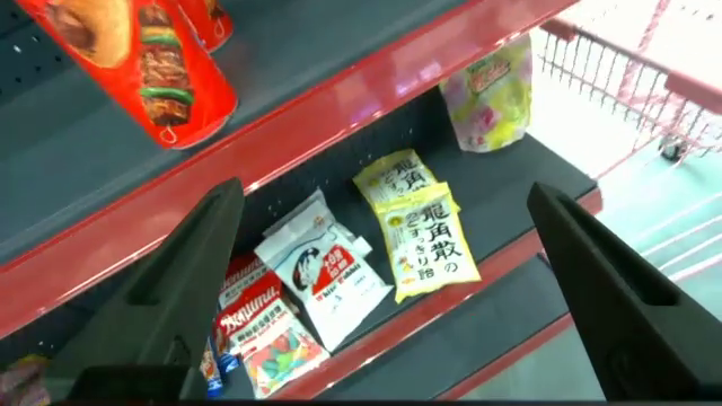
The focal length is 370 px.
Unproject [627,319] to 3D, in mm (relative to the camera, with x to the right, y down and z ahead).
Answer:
(57, 23, 79)

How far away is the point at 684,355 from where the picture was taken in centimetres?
6.8

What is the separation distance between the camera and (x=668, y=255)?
96.0cm

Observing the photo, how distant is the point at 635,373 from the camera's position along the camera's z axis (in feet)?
0.254

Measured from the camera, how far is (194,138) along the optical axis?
241 millimetres

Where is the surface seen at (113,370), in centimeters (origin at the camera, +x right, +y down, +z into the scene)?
(-4.3, 2.7, 6.4)

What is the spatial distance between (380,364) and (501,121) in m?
0.633

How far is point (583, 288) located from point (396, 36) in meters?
0.211

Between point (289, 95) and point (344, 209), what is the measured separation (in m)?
0.477

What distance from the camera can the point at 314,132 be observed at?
260mm

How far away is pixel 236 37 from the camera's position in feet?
1.095

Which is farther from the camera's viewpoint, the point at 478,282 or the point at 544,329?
the point at 544,329

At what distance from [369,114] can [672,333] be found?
221mm

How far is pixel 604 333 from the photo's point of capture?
3.44 inches

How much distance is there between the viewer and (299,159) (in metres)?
0.265

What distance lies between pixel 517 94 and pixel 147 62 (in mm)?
606

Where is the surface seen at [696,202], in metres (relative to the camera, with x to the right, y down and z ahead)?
(0.913, -0.025, 1.009)

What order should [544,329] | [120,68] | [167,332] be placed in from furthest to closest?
1. [544,329]
2. [120,68]
3. [167,332]

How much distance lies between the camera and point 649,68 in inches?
19.64

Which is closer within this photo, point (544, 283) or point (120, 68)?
point (120, 68)

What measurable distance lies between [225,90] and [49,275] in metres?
0.168

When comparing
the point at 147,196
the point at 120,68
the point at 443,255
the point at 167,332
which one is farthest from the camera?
the point at 443,255

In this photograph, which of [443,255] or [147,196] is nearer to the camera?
[147,196]
